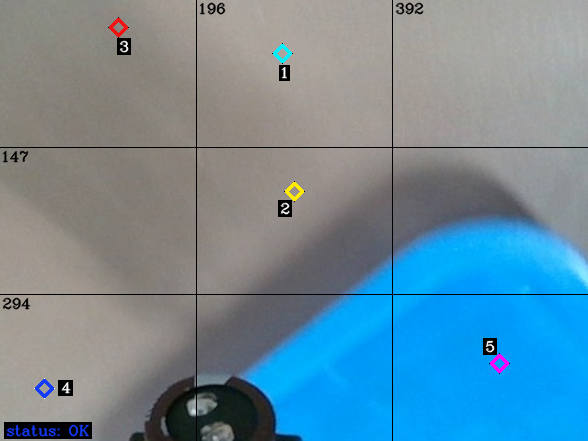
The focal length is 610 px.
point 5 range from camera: 22.7 centimetres
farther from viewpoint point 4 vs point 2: Point 4
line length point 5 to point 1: 13.6 centimetres
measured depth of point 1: 19.3 centimetres
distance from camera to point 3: 19.4 centimetres
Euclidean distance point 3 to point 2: 7.9 centimetres
